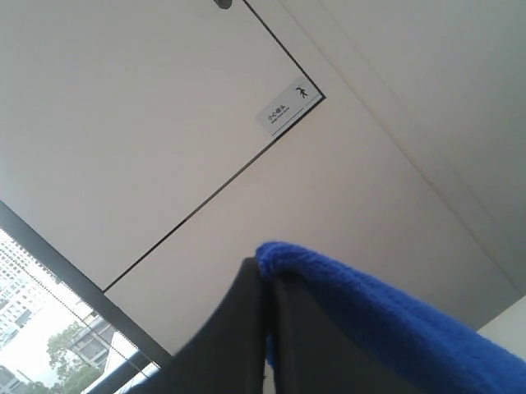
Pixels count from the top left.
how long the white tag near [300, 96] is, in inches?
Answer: 5.6 in
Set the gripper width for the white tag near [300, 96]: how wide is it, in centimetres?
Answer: 6.8 cm
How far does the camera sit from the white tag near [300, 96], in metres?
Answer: 0.922 m
